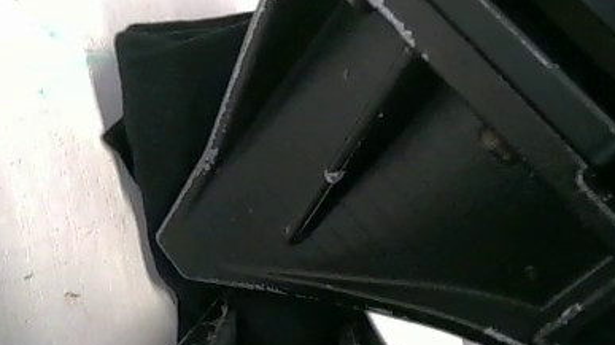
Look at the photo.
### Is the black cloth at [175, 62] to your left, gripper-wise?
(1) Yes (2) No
1

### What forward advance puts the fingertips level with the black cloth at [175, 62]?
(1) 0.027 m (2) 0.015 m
1

